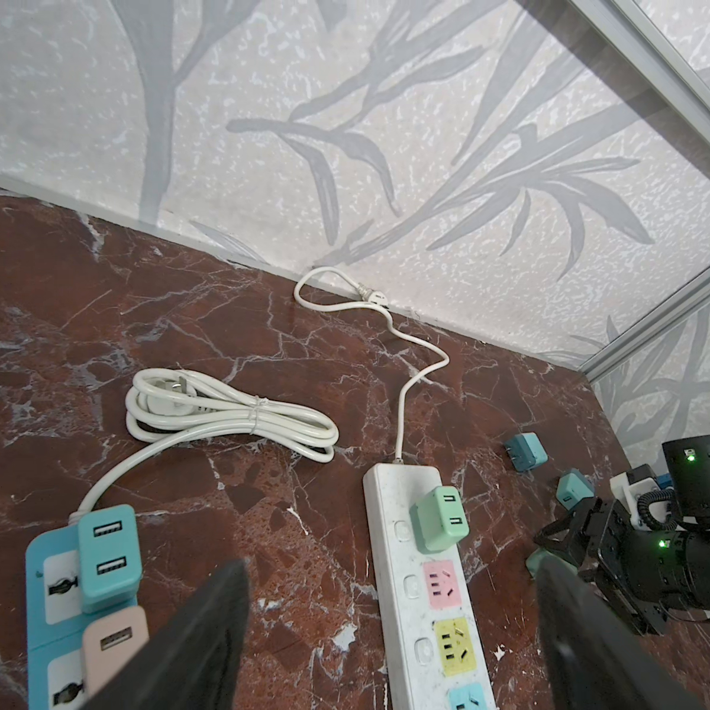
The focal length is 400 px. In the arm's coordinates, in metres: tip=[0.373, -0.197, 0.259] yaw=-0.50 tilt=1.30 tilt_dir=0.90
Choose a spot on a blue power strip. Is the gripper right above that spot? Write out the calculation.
Blue power strip: at (57, 619)
Spot straight below the gripper: (179, 707)
Gap right in the picture ≈ -0.079 m
Gap up in the picture ≈ 0.030 m
Picture right, in the arm's axes = (cos(yaw), sin(yaw)) = (cos(-0.50), sin(-0.50)) = (0.878, -0.479)
Picture up, in the arm's axes = (-sin(yaw), cos(yaw)) = (0.479, 0.878)
Move = gap right × picture right + gap up × picture up = -0.079 × (0.878, -0.479) + 0.030 × (0.479, 0.878) = (-0.055, 0.064) m
New position = tip + move = (0.373, -0.197) + (-0.055, 0.064) = (0.318, -0.133) m
Distance to move = √((-0.055)² + 0.064²) = 0.084 m
Lined up (within 0.02 m)? 0.084 ≥ 0.02, so no
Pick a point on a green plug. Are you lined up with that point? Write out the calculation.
Green plug: at (439, 521)
Spot straight below the gripper: (179, 707)
Gap right in the picture ≈ 0.155 m
Gap up in the picture ≈ 0.113 m
Picture right, in the arm's axes = (cos(yaw), sin(yaw)) = (cos(-0.50), sin(-0.50)) = (0.878, -0.479)
Picture up, in the arm's axes = (-sin(yaw), cos(yaw)) = (0.479, 0.878)
Move = gap right × picture right + gap up × picture up = 0.155 × (0.878, -0.479) + 0.113 × (0.479, 0.878) = (0.190, 0.025) m
New position = tip + move = (0.373, -0.197) + (0.190, 0.025) = (0.563, -0.172) m
Distance to move = √(0.190² + 0.025²) = 0.192 m
Lined up (within 0.02 m)? 0.192 ≥ 0.02, so no
